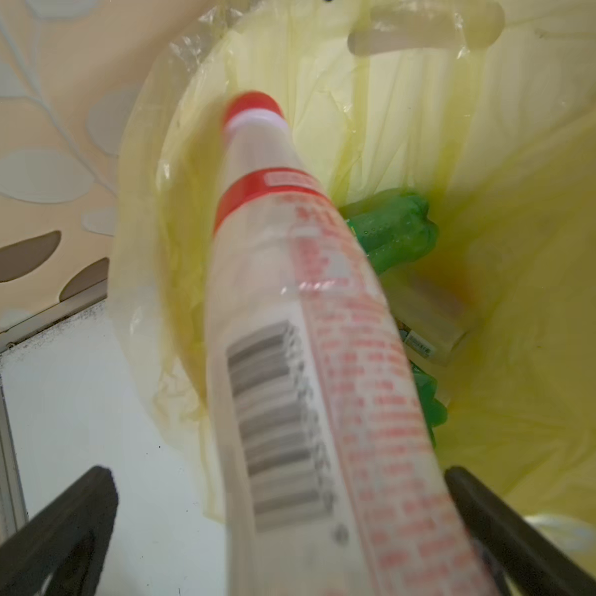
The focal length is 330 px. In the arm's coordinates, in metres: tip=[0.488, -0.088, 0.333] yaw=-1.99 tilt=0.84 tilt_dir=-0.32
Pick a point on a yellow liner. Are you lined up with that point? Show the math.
Yellow liner: at (576, 259)
Going straight down, the gripper lands at: (303, 449)
Error right in the picture ~ 0.194 m
Error up in the picture ~ 0.117 m
Picture right, in the arm's axes = (cos(yaw), sin(yaw)) = (cos(-1.99), sin(-1.99)) = (-0.407, -0.913)
Picture up, in the arm's axes = (-sin(yaw), cos(yaw)) = (0.913, -0.407)
Move = error right * picture right + error up * picture up = 0.194 * (-0.407, -0.913) + 0.117 * (0.913, -0.407) = (0.028, -0.225) m
Goal = tip + move = (0.488, -0.088) + (0.028, -0.225) = (0.516, -0.313) m
Distance to move = sqrt(0.028**2 + (-0.225)**2) = 0.227 m
Lined up (within 0.02 m)? 0.227 >= 0.02, so no
